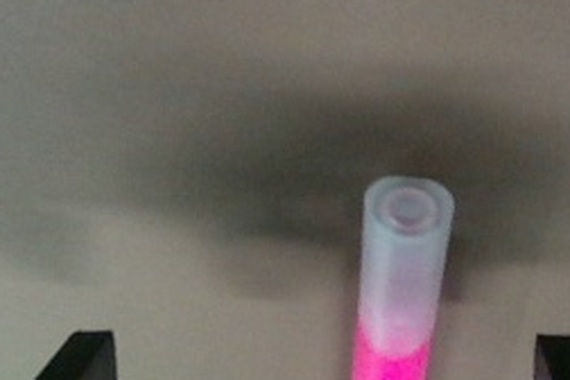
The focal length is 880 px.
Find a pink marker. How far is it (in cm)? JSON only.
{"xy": [408, 209], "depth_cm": 15.2}
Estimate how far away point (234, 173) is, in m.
0.157
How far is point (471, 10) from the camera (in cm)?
13.1
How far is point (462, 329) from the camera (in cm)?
18.2
